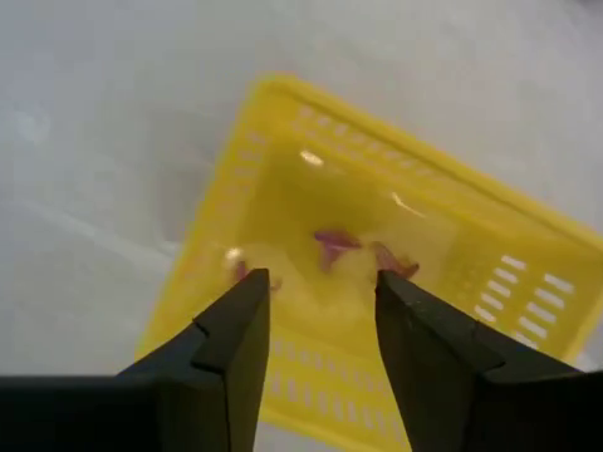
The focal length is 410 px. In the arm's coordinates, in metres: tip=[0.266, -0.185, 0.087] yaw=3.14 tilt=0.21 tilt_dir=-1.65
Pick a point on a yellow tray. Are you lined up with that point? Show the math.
Yellow tray: pixel (270, 226)
Going straight down, the gripper lands at: (311, 235)
Error right in the image ≈ -0.020 m
Error up in the image ≈ 0.005 m
Image right, in the arm's axes = (cos(yaw), sin(yaw)) = (cos(3.14), sin(3.14)) = (-1.000, 0.002)
Image up, in the arm's axes = (-sin(yaw), cos(yaw)) = (-0.002, -1.000)
Move = error right × image right + error up × image up = -0.020 × (-1.000, 0.002) + 0.005 × (-0.002, -1.000) = (0.020, -0.005) m
Goal = tip + move = (0.266, -0.185) + (0.020, -0.005) = (0.286, -0.190) m
Length of the move = √(0.020² + (-0.005)²) = 0.021 m
Lined up (within 0.02 m)? 0.021 ≥ 0.02, so no
